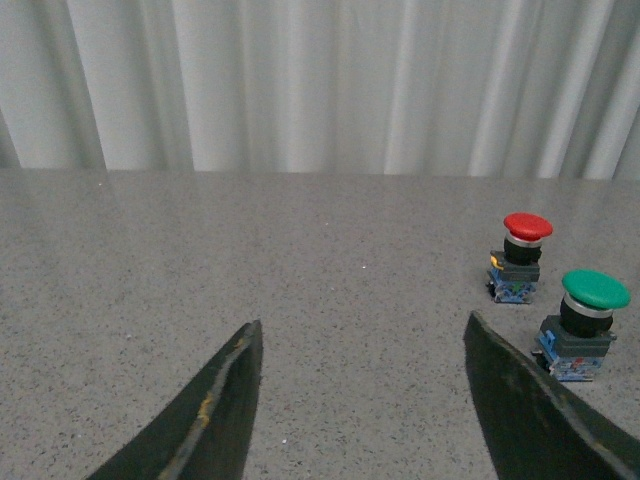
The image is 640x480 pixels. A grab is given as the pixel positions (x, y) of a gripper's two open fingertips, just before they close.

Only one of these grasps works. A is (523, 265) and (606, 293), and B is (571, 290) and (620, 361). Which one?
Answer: B

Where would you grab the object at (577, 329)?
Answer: [[535, 302], [633, 340]]

